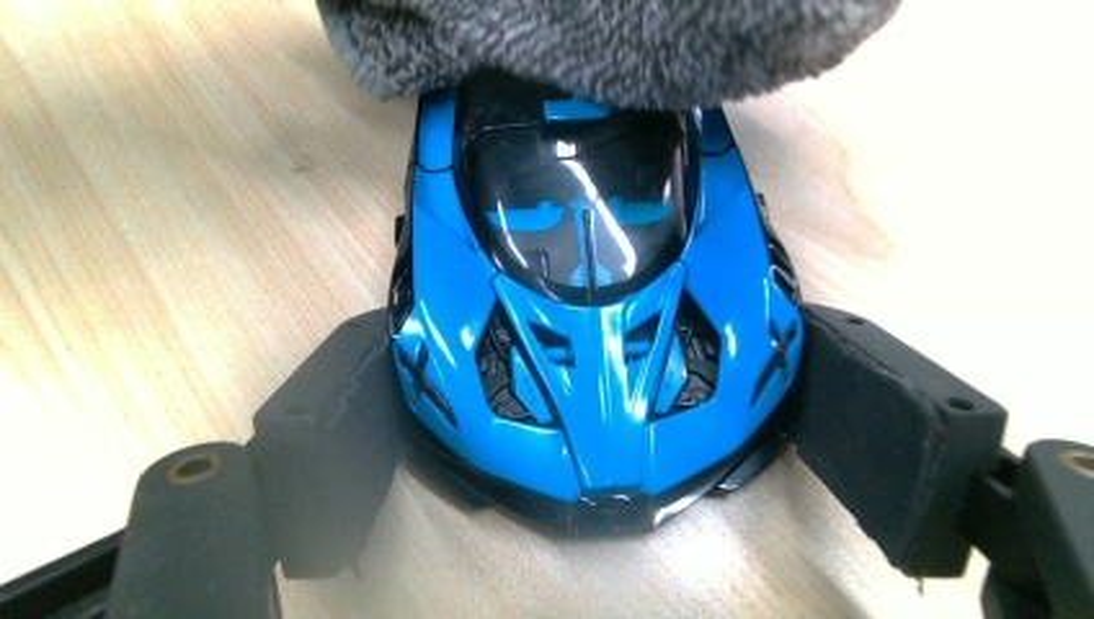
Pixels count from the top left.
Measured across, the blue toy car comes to 5.9 centimetres.
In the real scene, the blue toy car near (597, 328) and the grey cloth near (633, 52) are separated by 4.6 centimetres, point to point.
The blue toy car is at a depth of 7.6 centimetres.
